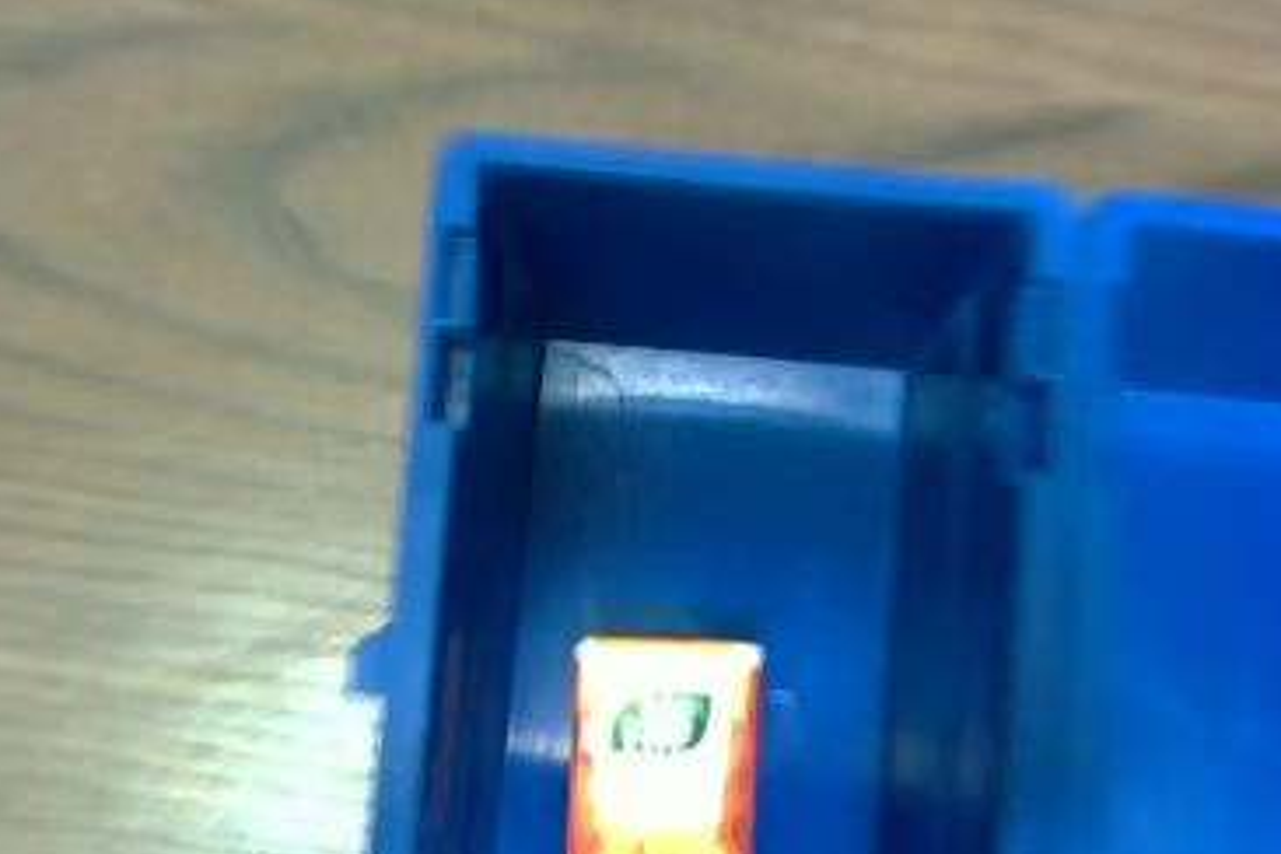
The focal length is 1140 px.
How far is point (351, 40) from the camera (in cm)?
26.3
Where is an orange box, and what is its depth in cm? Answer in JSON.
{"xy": [666, 691], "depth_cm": 20.7}
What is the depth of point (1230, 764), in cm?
24.7
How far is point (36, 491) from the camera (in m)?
0.250
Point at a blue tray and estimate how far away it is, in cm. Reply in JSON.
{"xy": [1240, 526], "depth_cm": 25.4}
